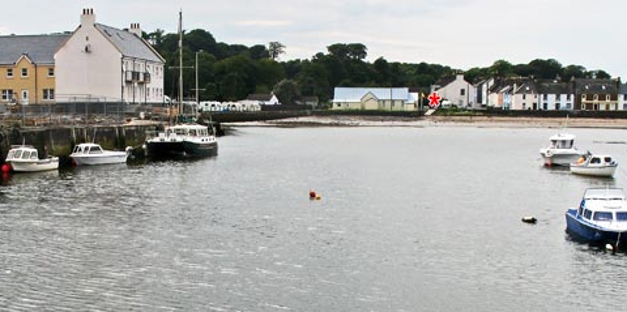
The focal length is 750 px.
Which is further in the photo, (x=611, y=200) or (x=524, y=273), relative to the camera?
(x=611, y=200)

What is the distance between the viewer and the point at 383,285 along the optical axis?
77.6ft

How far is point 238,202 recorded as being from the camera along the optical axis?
39.3 meters

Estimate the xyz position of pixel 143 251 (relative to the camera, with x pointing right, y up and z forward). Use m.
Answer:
(-6.26, -3.50, 27.24)

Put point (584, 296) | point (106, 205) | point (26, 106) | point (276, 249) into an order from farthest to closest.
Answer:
point (26, 106)
point (106, 205)
point (276, 249)
point (584, 296)

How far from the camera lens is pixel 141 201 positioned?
38.8 metres

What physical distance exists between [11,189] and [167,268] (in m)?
20.6

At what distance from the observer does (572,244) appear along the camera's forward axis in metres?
30.0

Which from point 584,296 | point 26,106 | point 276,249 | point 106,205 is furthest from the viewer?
point 26,106

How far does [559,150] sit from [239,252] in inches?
1682

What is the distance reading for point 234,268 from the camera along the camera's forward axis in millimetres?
25149

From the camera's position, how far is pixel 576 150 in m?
64.5

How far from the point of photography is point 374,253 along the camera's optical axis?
2787 centimetres

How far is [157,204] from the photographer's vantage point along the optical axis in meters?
38.2

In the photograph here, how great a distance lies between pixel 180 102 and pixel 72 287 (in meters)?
50.1

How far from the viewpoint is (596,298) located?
22.8 meters

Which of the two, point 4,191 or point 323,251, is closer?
point 323,251

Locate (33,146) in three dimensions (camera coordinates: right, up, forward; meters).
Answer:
(-20.38, 0.66, 53.47)

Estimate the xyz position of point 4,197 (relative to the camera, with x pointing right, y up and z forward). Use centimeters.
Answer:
(-1615, -219, 3843)

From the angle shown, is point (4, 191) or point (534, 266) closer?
point (534, 266)

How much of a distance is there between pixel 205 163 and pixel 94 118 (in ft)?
50.5

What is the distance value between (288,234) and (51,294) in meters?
11.5

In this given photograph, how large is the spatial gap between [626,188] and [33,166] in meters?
39.0
